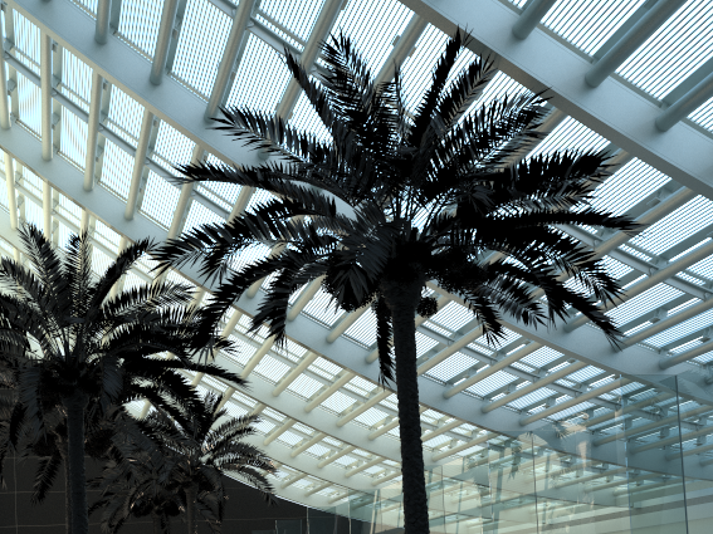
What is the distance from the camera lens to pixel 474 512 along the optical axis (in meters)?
12.8

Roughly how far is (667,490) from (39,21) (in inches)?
508

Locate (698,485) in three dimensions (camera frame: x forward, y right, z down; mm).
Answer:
(8341, 2686, 1676)

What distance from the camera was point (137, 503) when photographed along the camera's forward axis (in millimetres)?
34862

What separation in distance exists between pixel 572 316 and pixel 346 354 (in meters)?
6.52

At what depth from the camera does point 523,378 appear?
21.7 metres

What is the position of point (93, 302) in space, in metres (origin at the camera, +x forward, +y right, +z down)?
(16.37, -3.78, 0.54)

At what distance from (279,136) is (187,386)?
6.13 meters

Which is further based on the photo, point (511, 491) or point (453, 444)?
point (453, 444)

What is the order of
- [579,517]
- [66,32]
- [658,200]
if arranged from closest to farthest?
[579,517], [658,200], [66,32]

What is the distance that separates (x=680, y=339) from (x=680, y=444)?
10439 millimetres

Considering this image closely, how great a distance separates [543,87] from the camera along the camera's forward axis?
12.7 meters

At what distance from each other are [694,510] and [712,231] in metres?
7.02

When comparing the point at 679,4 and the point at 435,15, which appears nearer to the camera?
the point at 679,4

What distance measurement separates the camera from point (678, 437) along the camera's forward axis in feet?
28.4

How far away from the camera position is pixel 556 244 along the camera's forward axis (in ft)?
40.9

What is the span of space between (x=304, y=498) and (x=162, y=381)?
25.6 meters

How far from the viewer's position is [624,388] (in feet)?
28.4

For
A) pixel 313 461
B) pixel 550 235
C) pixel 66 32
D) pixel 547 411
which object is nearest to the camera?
pixel 550 235

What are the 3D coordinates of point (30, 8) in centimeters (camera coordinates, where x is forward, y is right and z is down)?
(1786, -479, -370)

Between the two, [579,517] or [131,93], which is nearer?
[579,517]

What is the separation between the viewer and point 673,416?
28.5 ft

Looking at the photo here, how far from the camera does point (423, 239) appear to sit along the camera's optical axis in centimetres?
1192
